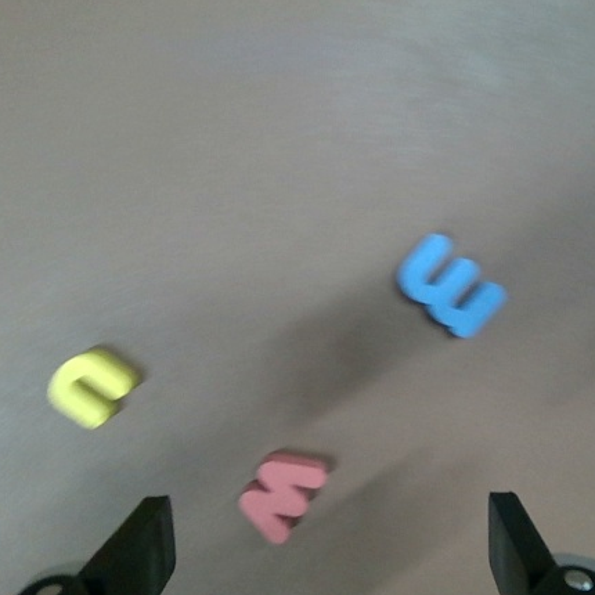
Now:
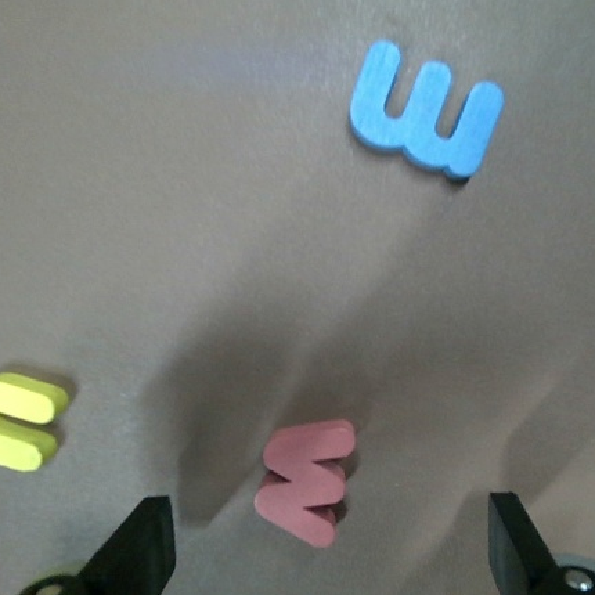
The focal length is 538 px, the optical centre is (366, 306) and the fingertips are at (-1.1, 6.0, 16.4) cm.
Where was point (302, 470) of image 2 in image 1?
[279, 488]
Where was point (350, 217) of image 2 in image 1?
[375, 332]
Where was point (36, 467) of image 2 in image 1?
[94, 427]
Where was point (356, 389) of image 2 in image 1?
[337, 444]
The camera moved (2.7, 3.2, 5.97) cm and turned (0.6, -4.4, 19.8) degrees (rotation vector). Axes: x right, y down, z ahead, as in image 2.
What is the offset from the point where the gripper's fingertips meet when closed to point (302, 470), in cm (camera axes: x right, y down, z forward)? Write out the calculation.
In image 1: (279, 488)
Lens distortion: small
Without the rotation = (279, 488) rotated by (-0.6, 4.4, -19.8) degrees = (387, 505)
Parallax in x = 387 - 302 = 85 px
Pixels from centre = 387 - 366 = 21 px
Depth = (focal length * move right - pixels from centre * move ahead) / parallax = (538 * 2.7 - 21 * 5.97) / 85 = (1452.6 - 125.37) / 85 = 1327.23 / 85 = 15.6 cm
Right of the camera = (x - centre x) * depth / focal length = (302 - 366) * 15.6 / 538 = -1.9 cm
Down from the camera = (y - centre y) * depth / focal length = (470 - 306) * 15.6 / 538 = 4.8 cm
From the fingertips = (right, down, depth) - fingertips = (-1.9, 4.8, 15.6) - (-1.1, 6.0, 16.4) = (-0.8, -1.2, -0.8) cm
Would closing now pinch that exact spot? maybe
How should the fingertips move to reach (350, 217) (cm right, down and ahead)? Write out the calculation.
In image 1: (375, 332)
Lens distortion: small
Without the rotation = (375, 332) rotated by (-0.6, 4.4, -19.8) degrees = (425, 326)
Parallax in y = 326 - 217 = 109 px
Pixels from centre = 326 - 306 = 20 px
Depth = (focal length * move down - pixels from centre * move ahead) / parallax = (538 * 3.2 - 20 * 5.97) / 109 = (1721.6 - 119.4) / 109 = 1602.2 / 109 = 14.7 cm
Right of the camera = (x - centre x) * depth / focal length = (350 - 366) * 14.7 / 538 = -0.4 cm
Down from the camera = (y - centre y) * depth / focal length = (217 - 306) * 14.7 / 538 = -2.4 cm
From the fingertips = (right, down, depth) - fingertips = (-0.4, -2.4, 14.7) - (-1.1, 6.0, 16.4) = (0.7, -8.4, -1.7) cm
Would closing now pinch that exact spot? no
